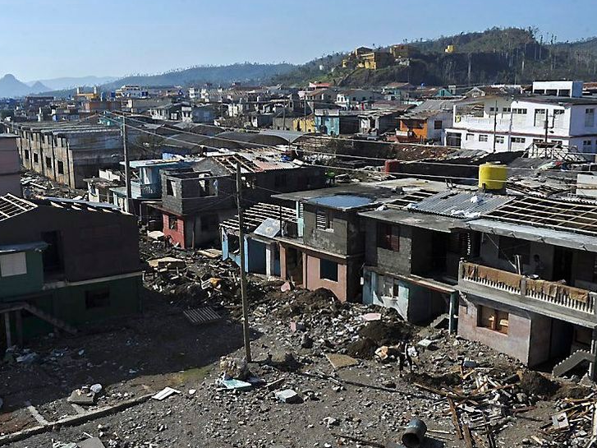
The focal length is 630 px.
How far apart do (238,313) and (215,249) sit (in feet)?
36.4

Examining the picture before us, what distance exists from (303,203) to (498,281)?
33.2 feet

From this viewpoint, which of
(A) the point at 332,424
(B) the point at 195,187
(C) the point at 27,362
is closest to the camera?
(A) the point at 332,424

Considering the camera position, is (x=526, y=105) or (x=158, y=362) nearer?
(x=158, y=362)

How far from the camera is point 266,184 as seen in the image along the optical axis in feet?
129

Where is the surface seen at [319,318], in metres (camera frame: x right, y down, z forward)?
(0.81, 3.77, 25.47)

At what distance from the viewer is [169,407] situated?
18.7 m

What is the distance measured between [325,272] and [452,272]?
18.9 ft

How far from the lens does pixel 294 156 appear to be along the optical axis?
50.1 metres

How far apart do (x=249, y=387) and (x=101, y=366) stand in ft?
18.1

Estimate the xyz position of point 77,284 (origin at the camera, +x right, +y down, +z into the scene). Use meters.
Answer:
(-8.81, 2.39, 24.83)

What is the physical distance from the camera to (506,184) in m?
28.0

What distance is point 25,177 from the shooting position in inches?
2675

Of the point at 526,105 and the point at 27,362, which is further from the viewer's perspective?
the point at 526,105

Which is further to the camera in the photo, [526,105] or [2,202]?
[526,105]

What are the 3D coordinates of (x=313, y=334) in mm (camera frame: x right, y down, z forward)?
(546, 4182, 24052)

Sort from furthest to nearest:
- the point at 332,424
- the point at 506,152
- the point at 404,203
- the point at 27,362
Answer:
the point at 506,152 > the point at 404,203 > the point at 27,362 > the point at 332,424

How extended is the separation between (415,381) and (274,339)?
588cm

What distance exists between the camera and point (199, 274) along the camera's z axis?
32.1 m

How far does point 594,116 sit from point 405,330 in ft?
126

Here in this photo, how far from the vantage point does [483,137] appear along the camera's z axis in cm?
6130

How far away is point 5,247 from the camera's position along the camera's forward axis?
22.9 m

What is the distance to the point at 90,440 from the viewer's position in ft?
54.9
